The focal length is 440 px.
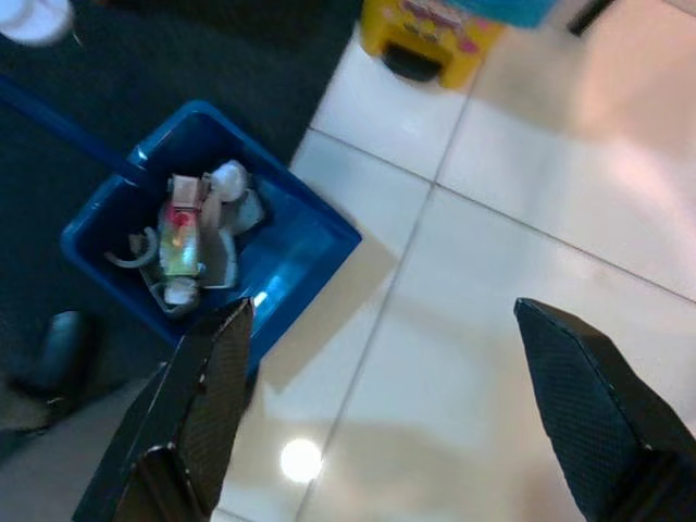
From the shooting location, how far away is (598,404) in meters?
0.077

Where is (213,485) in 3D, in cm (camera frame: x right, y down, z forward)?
(-2.4, 4.2, 7.9)

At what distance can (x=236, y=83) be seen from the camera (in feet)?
2.292

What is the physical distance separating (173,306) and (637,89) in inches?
35.40

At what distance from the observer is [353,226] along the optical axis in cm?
69.5

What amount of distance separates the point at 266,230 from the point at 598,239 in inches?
22.05

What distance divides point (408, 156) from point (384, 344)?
1.011 feet

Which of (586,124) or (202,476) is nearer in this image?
(202,476)

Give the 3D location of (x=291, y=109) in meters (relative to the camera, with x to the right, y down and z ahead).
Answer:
(-0.088, -0.237, 0.706)

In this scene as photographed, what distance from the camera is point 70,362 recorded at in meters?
0.620

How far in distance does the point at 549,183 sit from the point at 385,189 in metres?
0.293

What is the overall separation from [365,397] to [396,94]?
49.7cm

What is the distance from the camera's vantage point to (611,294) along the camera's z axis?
724mm

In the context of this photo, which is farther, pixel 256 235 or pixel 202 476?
pixel 256 235

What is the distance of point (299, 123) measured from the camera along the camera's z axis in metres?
0.702

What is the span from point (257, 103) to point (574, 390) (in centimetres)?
69.5

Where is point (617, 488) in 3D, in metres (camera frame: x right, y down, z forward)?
(0.045, 0.039, 0.072)

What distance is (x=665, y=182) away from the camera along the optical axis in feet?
2.575

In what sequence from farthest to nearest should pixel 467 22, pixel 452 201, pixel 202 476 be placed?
pixel 452 201
pixel 467 22
pixel 202 476

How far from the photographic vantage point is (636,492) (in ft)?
0.227

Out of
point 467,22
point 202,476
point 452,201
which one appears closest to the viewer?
point 202,476

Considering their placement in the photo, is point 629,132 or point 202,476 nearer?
point 202,476

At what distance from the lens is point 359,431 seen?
0.658 m
